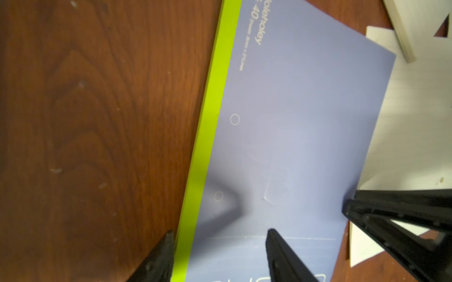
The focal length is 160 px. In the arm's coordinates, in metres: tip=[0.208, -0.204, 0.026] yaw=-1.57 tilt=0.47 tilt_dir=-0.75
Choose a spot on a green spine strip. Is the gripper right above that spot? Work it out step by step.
Green spine strip: at (207, 126)
Spot straight below the gripper: (216, 218)
Gap right in the picture ≈ -0.006 m
Gap up in the picture ≈ 0.059 m
Picture right, in the arm's axes = (cos(yaw), sin(yaw)) = (cos(-1.57), sin(-1.57)) = (0.001, -1.000)
Picture up, in the arm's axes = (-sin(yaw), cos(yaw)) = (1.000, 0.001)
Move = gap right × picture right + gap up × picture up = -0.006 × (0.001, -1.000) + 0.059 × (1.000, 0.001) = (0.059, 0.006) m
Target = tip + move = (0.208, -0.204) + (0.059, 0.006) = (0.267, -0.198) m
Distance to move = √(0.059² + 0.006²) = 0.059 m
Lined up (within 0.02 m)? 0.059 ≥ 0.02, so no
